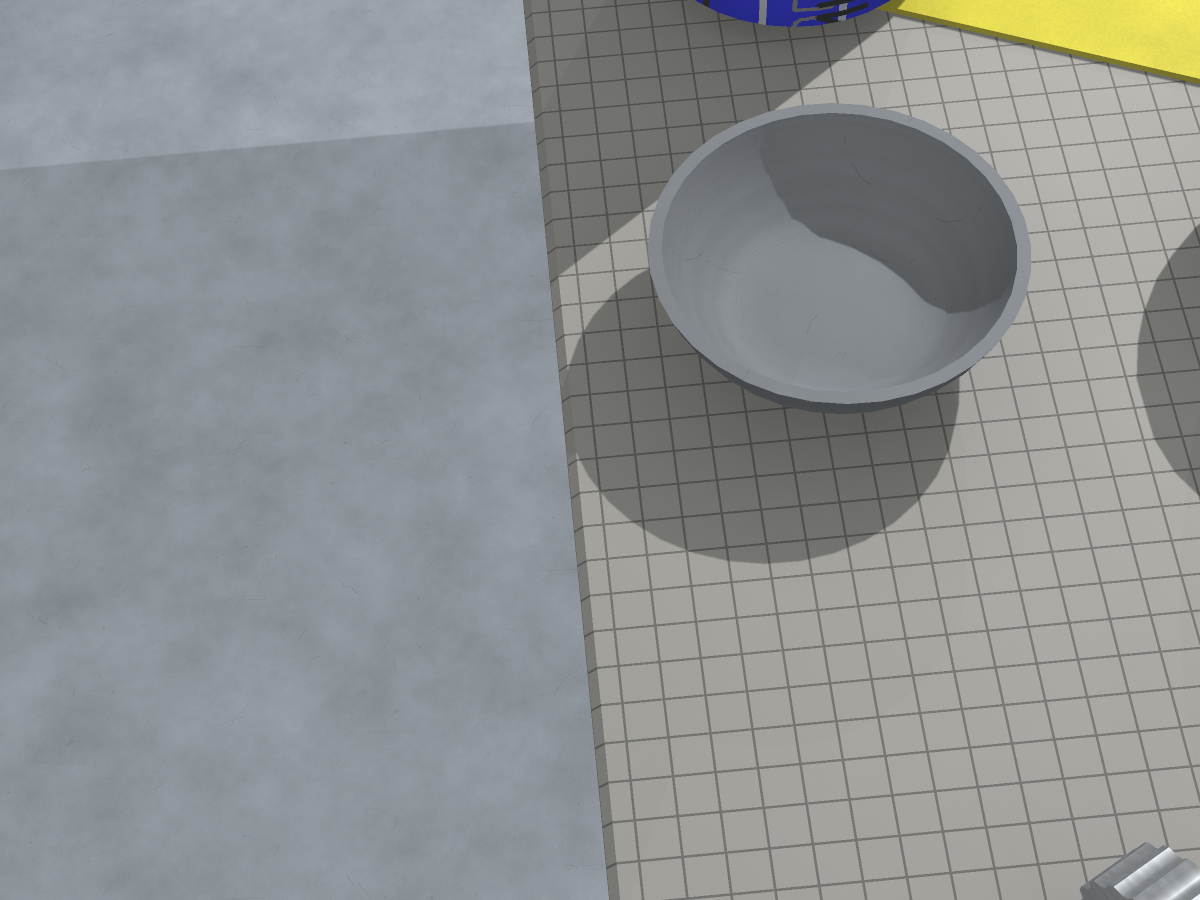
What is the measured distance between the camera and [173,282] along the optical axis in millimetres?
1514

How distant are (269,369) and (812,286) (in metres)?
1.042

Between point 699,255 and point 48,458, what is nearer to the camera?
point 699,255

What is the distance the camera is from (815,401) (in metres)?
0.421

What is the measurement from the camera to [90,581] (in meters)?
1.378

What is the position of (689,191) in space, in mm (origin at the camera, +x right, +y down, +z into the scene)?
(20, -58, 457)

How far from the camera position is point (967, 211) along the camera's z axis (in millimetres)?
459

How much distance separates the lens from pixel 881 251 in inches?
18.54

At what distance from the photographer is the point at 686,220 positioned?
45.8 cm

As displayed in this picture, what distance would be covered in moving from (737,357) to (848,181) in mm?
54

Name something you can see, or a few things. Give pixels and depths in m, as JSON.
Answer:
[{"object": "bowl", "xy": [839, 256], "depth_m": 0.470}]

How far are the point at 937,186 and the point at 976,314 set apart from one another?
0.112ft

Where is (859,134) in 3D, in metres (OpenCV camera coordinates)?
(0.059, -0.072, 0.466)

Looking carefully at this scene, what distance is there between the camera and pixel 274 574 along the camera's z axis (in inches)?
54.17

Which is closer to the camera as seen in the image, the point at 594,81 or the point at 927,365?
the point at 927,365

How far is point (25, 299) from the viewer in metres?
1.510

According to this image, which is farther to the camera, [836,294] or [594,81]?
[594,81]

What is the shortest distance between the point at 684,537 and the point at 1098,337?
10.7cm
